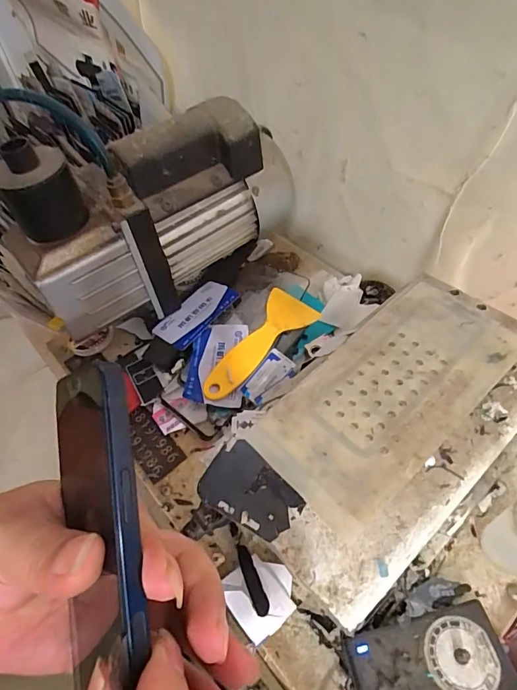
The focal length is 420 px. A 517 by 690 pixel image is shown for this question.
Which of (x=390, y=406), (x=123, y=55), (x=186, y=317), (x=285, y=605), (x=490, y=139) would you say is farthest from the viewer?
(x=123, y=55)

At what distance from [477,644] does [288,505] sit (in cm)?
13.6

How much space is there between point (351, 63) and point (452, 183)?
0.19 meters

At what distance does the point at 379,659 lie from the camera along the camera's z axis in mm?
249

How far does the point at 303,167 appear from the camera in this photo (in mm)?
546

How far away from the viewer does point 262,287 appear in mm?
447

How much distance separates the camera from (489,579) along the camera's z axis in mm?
295

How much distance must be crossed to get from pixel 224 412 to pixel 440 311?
202mm

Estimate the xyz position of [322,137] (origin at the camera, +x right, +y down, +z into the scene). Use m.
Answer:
(0.075, -0.246, 0.501)

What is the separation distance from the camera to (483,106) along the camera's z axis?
0.35 m

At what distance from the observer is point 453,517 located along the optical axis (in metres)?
0.32

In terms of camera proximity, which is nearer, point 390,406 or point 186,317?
point 390,406

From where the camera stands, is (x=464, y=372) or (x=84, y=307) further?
(x=84, y=307)

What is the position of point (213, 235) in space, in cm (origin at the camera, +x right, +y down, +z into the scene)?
(-4.5, -10.8, 41.9)

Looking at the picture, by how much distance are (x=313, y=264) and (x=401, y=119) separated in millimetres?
179

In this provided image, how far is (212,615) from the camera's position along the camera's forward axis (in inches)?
5.82

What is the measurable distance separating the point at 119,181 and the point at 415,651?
38.0 cm

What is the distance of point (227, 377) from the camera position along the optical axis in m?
0.38

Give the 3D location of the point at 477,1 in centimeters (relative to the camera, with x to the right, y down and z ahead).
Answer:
(16.8, -26.4, 32.4)

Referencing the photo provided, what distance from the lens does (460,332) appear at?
10.56 inches

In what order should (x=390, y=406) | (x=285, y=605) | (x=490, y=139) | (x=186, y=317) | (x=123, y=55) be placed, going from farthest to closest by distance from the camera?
(x=123, y=55) > (x=186, y=317) > (x=490, y=139) > (x=285, y=605) > (x=390, y=406)

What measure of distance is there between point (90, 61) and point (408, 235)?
0.67 metres

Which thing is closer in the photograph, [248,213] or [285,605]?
[285,605]
